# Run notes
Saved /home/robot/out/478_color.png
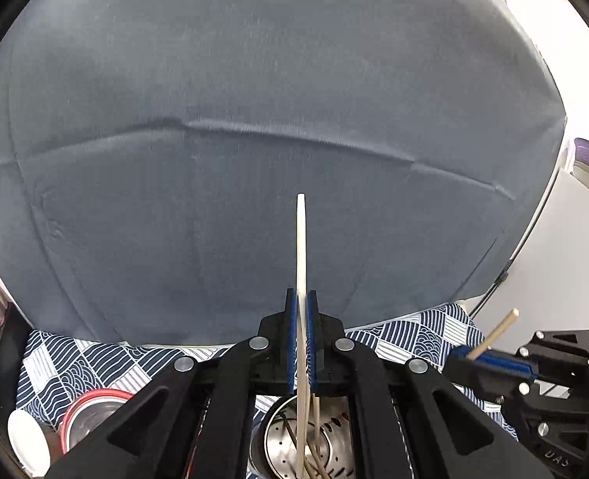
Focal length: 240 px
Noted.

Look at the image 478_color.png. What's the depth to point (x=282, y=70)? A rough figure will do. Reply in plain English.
The z-distance from the camera to point (x=282, y=70) is 0.14 m.

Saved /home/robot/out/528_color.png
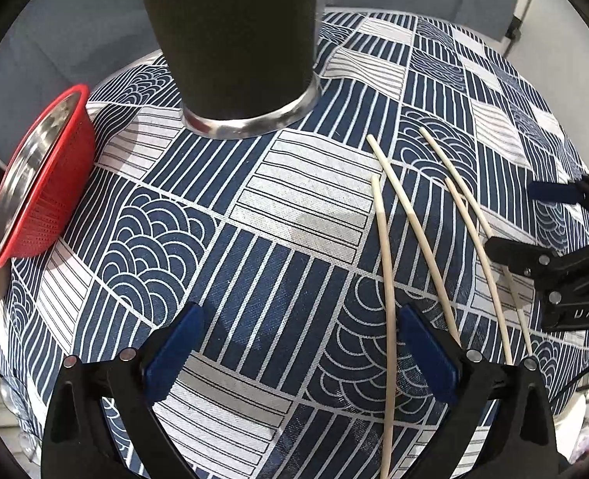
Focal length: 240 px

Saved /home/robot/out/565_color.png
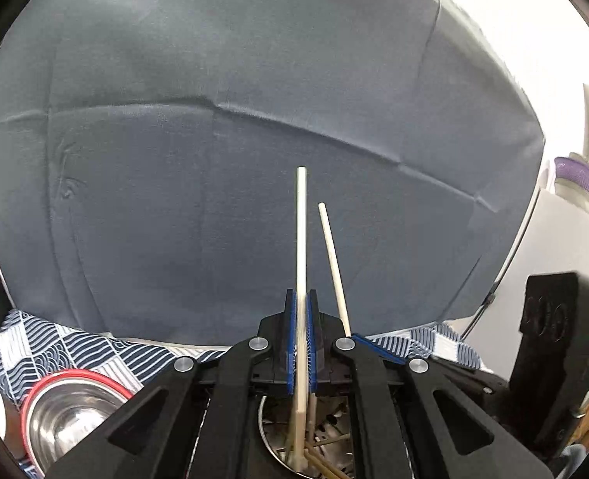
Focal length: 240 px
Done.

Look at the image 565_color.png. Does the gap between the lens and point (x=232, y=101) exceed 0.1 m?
yep

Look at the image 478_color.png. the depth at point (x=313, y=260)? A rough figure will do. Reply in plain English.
Point (x=313, y=260) appears at a camera distance of 0.26 m.

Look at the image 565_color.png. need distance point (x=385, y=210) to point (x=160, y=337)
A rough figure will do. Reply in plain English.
Straight-line distance, point (x=385, y=210) to point (x=160, y=337): 0.35 m.

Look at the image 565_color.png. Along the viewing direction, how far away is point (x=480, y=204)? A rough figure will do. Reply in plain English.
The camera sees point (x=480, y=204) at a depth of 0.34 m.

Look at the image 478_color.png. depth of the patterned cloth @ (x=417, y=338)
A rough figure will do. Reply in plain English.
The range from the camera to the patterned cloth @ (x=417, y=338) is 0.40 m.

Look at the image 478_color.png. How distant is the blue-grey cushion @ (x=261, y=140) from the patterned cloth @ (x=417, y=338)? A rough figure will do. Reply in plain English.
The straight-line distance between the patterned cloth @ (x=417, y=338) and the blue-grey cushion @ (x=261, y=140) is 0.45 m.

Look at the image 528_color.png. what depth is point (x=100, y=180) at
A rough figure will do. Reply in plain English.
Point (x=100, y=180) is at a depth of 0.14 m.

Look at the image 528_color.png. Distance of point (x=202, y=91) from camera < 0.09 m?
nope

